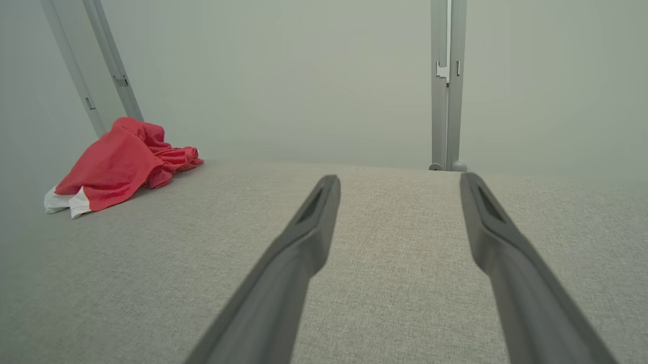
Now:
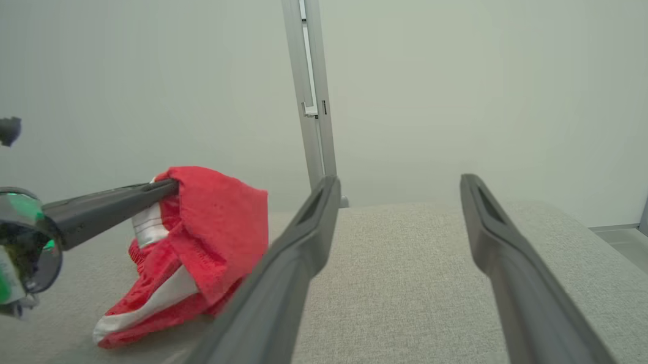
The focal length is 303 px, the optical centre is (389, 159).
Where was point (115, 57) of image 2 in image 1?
[274, 17]
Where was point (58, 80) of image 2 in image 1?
[228, 37]
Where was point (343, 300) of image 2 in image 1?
hidden
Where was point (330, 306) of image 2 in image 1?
hidden
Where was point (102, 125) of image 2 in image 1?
[259, 78]
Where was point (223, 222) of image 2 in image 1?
moved
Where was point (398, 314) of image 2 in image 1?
[572, 292]
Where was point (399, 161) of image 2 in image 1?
[531, 136]
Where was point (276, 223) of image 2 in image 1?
[416, 180]
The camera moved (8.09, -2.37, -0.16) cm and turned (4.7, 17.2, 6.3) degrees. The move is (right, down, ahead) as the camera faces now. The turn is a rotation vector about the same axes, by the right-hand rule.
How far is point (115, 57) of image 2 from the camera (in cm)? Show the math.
In image 1: (274, 17)
Lens distortion: too large to triangulate
Depth by eye ≈ 65.6 cm
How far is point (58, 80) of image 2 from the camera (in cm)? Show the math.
In image 1: (228, 37)
Lens distortion: too large to triangulate
Depth by eye ≈ 65.9 cm
